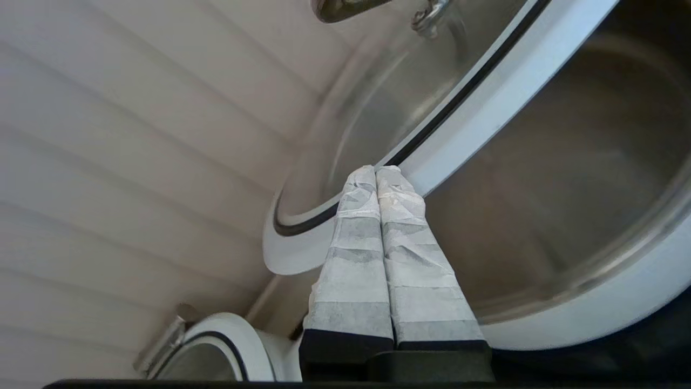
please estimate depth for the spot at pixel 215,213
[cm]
Looks like 45.9 cm.
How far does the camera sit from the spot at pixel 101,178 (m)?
The depth is 0.383 m.
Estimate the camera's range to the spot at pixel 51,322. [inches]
Depth: 16.6 in.
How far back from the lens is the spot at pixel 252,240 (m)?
0.501 m, roughly.
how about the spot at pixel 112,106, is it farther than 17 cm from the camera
Yep
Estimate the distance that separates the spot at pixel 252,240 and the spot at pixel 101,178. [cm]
Straight line: 19.8 cm.
